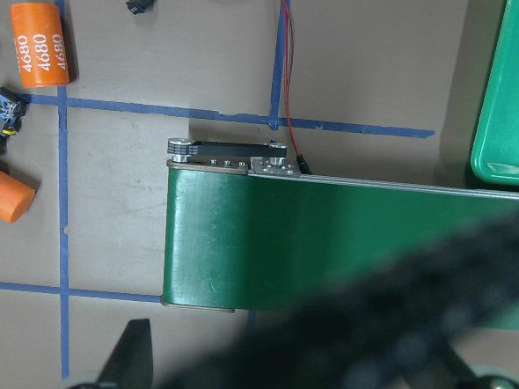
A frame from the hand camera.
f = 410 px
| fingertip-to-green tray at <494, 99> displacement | right by 25.8 centimetres, then up by 11.1 centimetres, then forward by 29.1 centimetres |
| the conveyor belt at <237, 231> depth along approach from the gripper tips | 26.4 centimetres |
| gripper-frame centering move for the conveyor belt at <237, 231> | left by 1.7 centimetres, then down by 2.7 centimetres |
